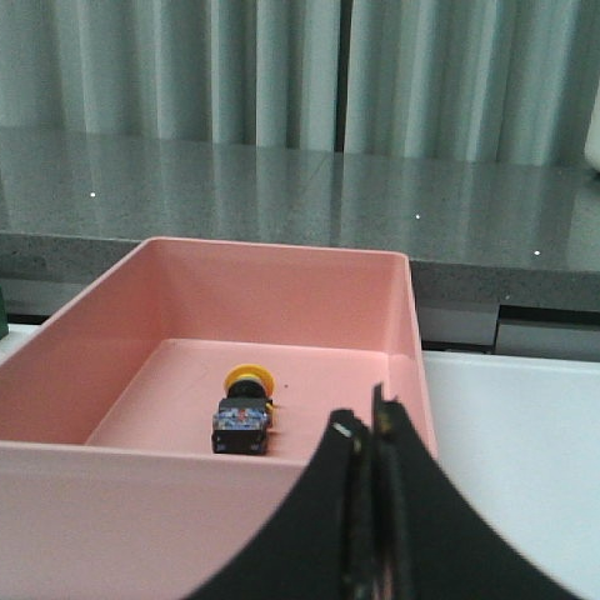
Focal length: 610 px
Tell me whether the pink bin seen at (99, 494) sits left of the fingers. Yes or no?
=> yes
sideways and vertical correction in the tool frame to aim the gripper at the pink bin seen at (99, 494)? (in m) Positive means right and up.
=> [-0.124, -0.121]
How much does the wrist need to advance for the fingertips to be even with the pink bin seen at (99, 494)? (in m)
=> 0.137
